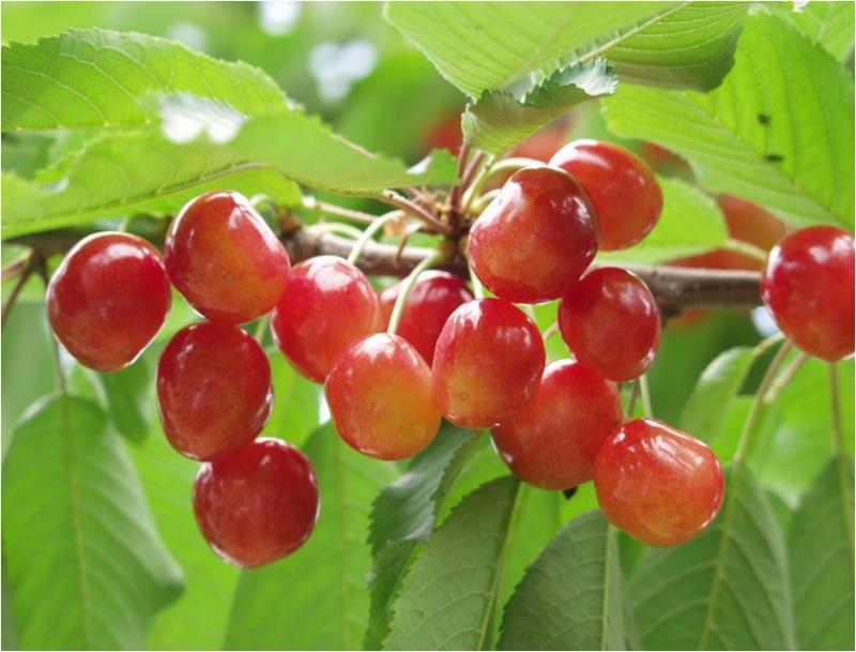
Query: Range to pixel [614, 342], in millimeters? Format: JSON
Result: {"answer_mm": 289}
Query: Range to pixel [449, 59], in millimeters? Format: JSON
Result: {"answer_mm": 281}
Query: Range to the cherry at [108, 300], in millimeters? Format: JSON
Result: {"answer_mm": 292}
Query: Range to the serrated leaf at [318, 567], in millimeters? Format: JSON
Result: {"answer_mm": 369}
